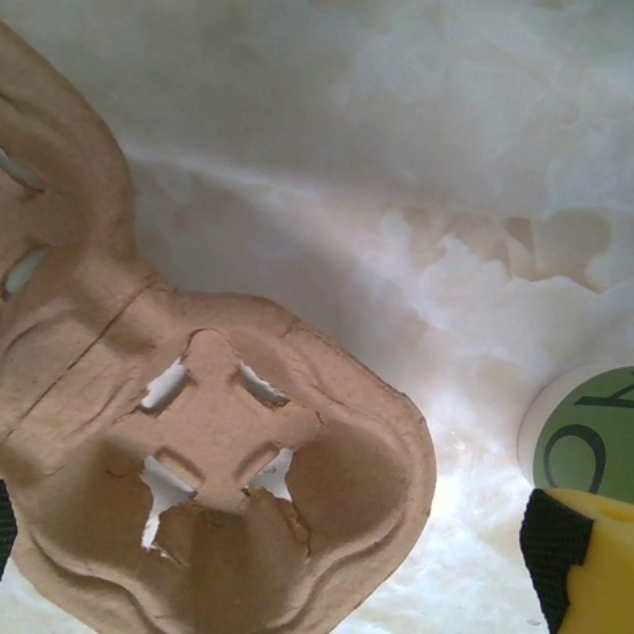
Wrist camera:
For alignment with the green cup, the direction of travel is right.
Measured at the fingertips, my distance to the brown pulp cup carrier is 3.7in.
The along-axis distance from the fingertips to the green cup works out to 2.4in.
